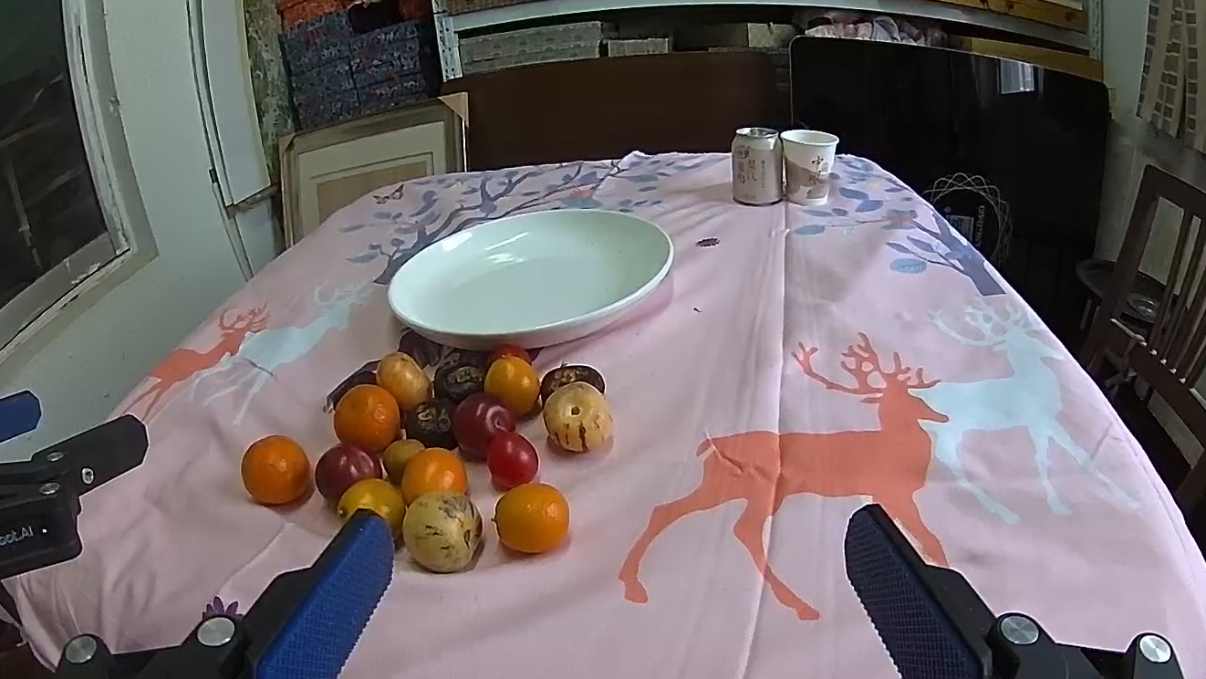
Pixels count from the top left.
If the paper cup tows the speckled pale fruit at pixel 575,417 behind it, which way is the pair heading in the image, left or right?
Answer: Right
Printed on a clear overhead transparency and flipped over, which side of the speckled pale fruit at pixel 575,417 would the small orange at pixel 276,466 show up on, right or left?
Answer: Right
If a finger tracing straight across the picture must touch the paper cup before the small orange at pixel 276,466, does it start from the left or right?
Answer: Right
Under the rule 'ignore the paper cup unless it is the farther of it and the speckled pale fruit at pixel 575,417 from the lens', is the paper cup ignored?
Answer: No
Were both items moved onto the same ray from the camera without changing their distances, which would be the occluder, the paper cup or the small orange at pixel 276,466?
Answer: The small orange
